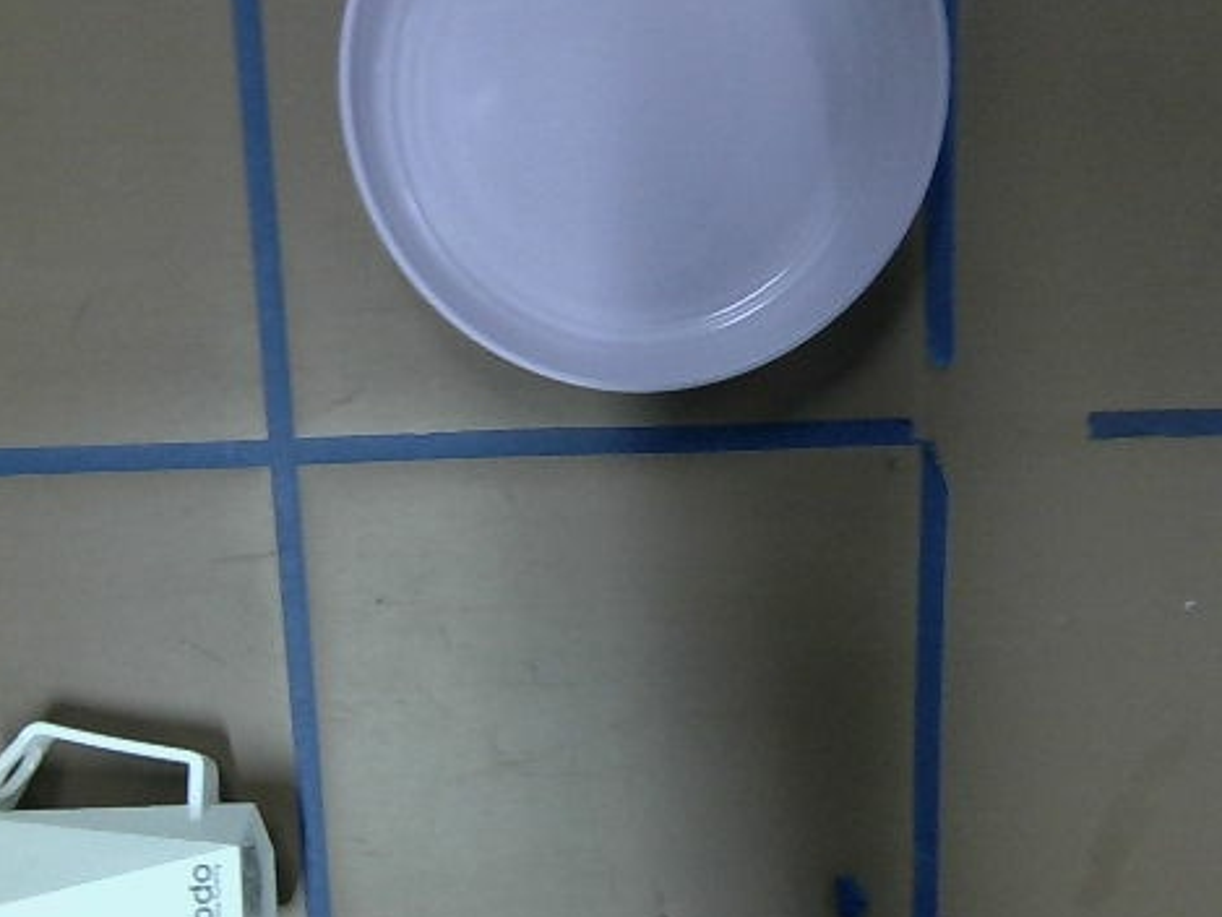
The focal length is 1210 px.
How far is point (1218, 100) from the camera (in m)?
0.418
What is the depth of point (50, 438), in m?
0.442
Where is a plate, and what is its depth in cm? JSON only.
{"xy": [644, 152], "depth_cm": 41.7}
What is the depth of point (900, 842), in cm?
47.3
